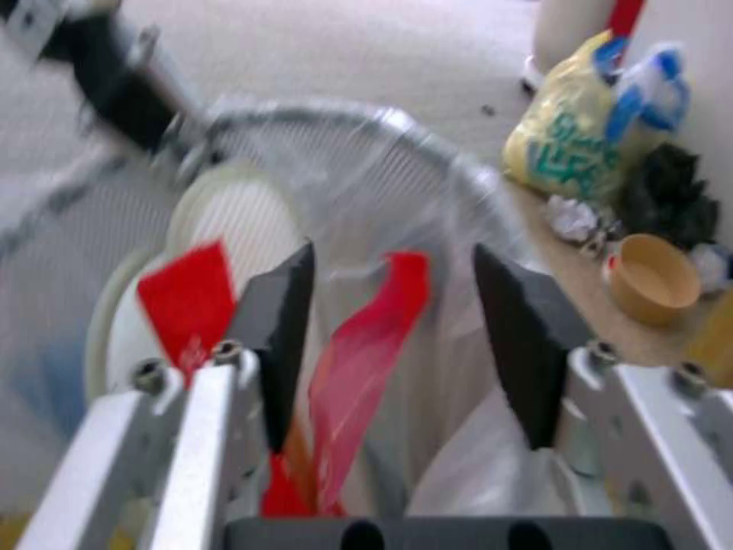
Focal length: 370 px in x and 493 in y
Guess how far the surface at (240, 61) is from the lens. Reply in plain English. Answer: Estimated at 1345 mm.
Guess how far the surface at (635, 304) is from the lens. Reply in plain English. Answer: Estimated at 703 mm.
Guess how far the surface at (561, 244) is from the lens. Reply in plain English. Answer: Estimated at 856 mm.
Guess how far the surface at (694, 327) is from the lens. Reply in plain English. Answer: Estimated at 727 mm.
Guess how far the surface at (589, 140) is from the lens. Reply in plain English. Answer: Estimated at 871 mm.
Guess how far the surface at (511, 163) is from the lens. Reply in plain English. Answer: Estimated at 1016 mm.
